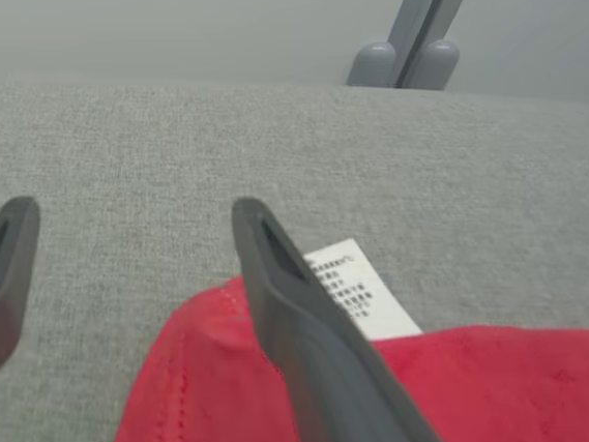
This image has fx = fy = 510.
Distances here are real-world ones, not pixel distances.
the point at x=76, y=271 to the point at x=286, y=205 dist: 3 inches
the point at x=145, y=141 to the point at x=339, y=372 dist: 6 inches
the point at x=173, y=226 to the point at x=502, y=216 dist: 5 inches
